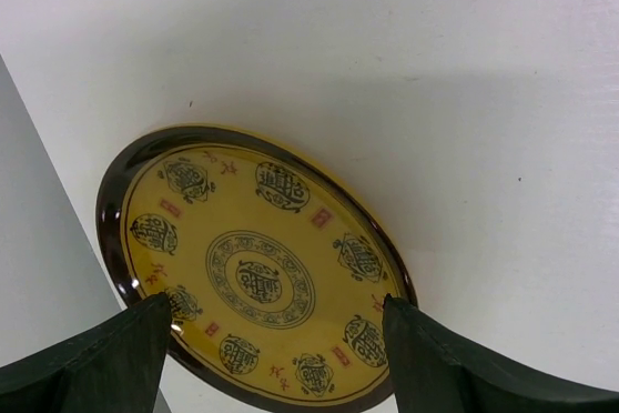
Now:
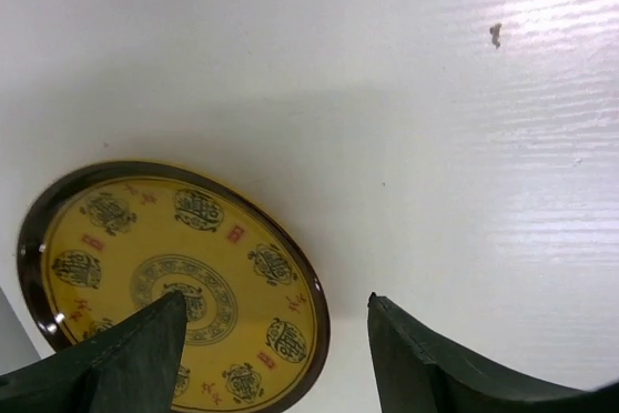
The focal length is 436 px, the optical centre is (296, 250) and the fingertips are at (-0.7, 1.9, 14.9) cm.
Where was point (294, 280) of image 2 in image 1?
[382, 278]
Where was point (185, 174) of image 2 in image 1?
[270, 148]
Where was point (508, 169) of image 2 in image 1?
out of view
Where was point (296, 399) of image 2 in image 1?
[371, 405]
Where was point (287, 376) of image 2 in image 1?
[363, 379]
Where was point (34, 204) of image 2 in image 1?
[113, 165]
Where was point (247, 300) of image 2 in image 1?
[327, 290]
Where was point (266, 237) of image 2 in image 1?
[356, 226]
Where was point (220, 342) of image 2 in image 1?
[293, 329]
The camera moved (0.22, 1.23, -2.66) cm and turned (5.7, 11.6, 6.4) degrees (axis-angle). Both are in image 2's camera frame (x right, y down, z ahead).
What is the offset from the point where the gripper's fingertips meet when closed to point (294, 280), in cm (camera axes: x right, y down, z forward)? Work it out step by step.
In image 1: (382, 278)
Lens distortion: small
With the camera's turn undone = (382, 278) rotated by (-5.7, -11.6, -6.4) degrees = (298, 316)
Disparity in y = 316 - 280 = 36 px
Pixels from centre = 316 - 250 = 66 px
Depth = (focal length · move down - pixels from centre · move ahead) / disparity = (436 · 1.23 - 66 · (-2.66)) / 36 = (536.28 - (-175.56)) / 36 = 711.84 / 36 = 19.8 cm
Right of the camera = (x - centre x) · depth / focal length = (294 - 296) · 19.8 / 436 = -0.1 cm
Down from the camera = (y - centre y) · depth / focal length = (280 - 250) · 19.8 / 436 = 1.4 cm
From the fingertips = (right, down, depth) - fingertips = (-0.1, 1.4, 19.8) - (-0.7, 1.9, 14.9) = (0.6, -0.5, 4.9) cm
Between the fingers? no
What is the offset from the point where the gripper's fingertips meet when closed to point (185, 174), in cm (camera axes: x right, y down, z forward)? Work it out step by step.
In image 1: (270, 148)
Lens distortion: small
With the camera's turn undone = (270, 148) rotated by (-5.7, -11.6, -6.4) degrees = (171, 199)
Disparity in y = 199 - 174 = 25 px
Pixels from centre = 199 - 250 = -51 px
Depth = (focal length · move down - pixels from centre · move ahead) / disparity = (436 · 1.23 - (-51) · (-2.66)) / 25 = (536.28 - 135.66) / 25 = 400.62 / 25 = 16.0 cm
Right of the camera = (x - centre x) · depth / focal length = (185 - 296) · 16.0 / 436 = -4.1 cm
Down from the camera = (y - centre y) · depth / focal length = (174 - 250) · 16.0 / 436 = -2.8 cm
From the fingertips = (right, down, depth) - fingertips = (-4.1, -2.8, 16.0) - (-0.7, 1.9, 14.9) = (-3.4, -4.7, 1.1) cm
Between the fingers? no
